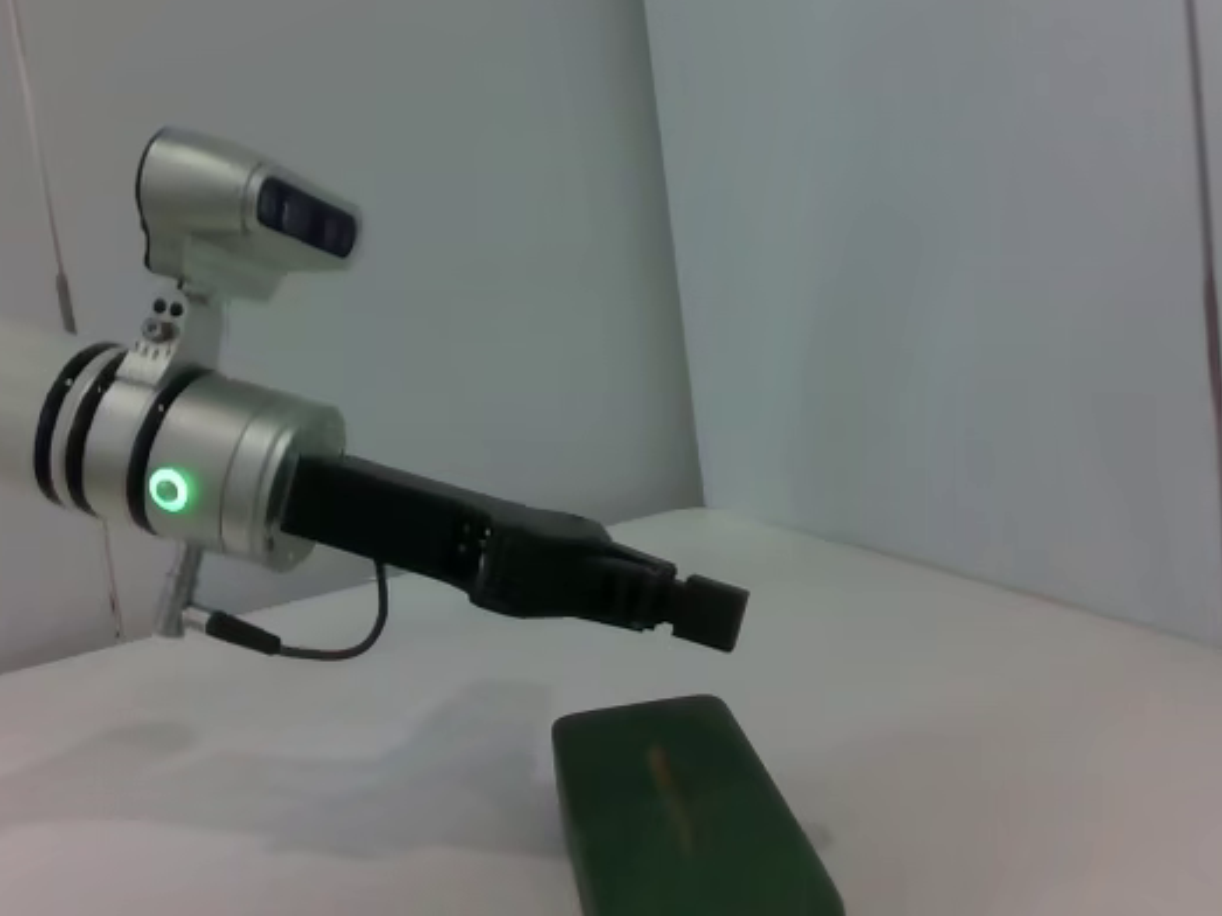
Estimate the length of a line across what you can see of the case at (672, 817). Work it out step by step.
True span ≈ 6.9 cm
Opposite edges: (563, 832), (785, 803)
Span in pixels = √((785 - 563)² + (832 - 803)²) = 224 px
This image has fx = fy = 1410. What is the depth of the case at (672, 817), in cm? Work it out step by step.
Distance = focal length · true span / span in pixels = 1410 · 6.9 / 224 = 43.4 cm
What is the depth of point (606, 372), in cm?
96.3
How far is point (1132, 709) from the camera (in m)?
0.571
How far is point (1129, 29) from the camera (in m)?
0.586
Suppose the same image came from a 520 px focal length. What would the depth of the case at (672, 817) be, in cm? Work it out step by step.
Distance = focal length · true span / span in pixels = 520 · 6.9 / 224 = 16.0 cm
